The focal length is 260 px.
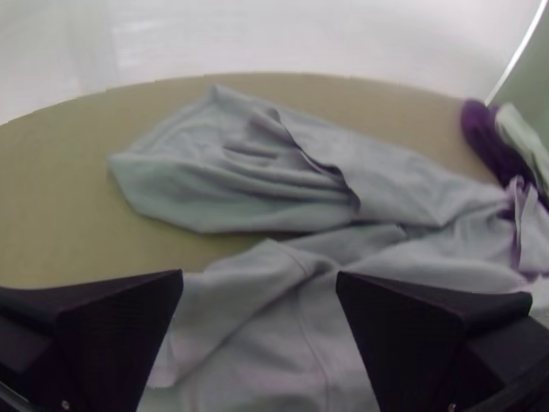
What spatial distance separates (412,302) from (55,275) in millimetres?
255

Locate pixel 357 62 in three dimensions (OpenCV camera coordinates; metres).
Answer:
(0.195, -0.327, 0.519)

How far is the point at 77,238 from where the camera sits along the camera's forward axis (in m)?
0.189

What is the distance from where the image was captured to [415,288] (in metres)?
0.068

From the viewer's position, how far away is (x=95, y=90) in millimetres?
385

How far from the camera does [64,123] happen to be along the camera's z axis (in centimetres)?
25.5

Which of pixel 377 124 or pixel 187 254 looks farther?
pixel 377 124

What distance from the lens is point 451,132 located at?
0.407 metres

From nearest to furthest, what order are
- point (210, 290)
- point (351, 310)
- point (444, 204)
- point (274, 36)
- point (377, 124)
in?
point (351, 310) → point (210, 290) → point (444, 204) → point (377, 124) → point (274, 36)

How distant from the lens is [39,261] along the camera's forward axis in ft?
0.547

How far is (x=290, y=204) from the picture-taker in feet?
0.772

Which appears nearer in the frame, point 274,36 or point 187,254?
point 187,254

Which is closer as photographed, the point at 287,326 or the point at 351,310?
the point at 351,310

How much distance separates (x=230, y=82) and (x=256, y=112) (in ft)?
0.248

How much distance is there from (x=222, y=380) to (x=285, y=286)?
0.287 ft

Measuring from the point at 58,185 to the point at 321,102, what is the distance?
352mm

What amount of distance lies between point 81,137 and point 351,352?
35.5 cm

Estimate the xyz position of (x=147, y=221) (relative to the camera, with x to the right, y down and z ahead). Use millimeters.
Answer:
(-111, 14, 212)

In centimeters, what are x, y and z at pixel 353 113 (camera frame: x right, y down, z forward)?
(11.5, -13.4, 35.4)

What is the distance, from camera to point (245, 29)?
39.9 cm

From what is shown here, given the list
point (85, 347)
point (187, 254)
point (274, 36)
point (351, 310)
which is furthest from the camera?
point (274, 36)

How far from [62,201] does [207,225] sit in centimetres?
15.9

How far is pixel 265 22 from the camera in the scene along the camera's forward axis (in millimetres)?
397
